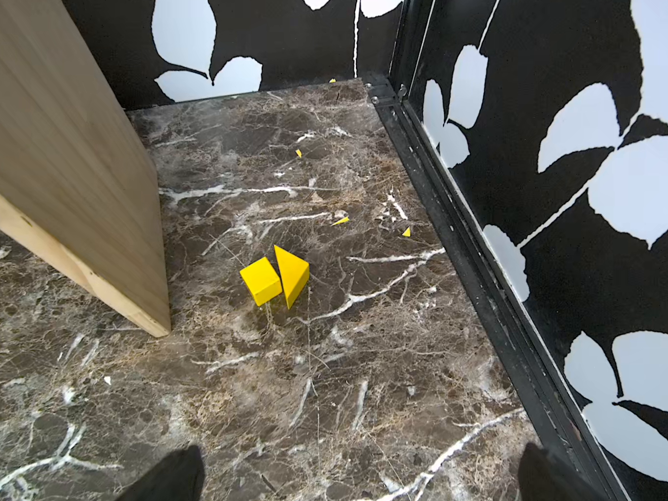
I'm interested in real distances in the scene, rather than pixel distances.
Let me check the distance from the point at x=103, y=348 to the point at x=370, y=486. 26.9 cm.
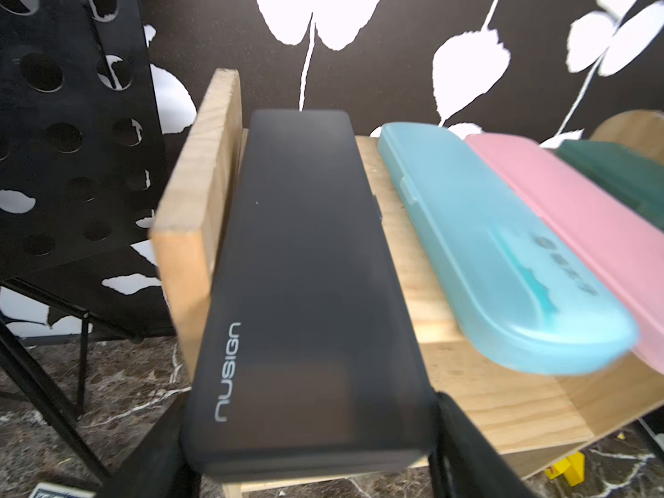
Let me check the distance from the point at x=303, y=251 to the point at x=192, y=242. 3.8 cm.
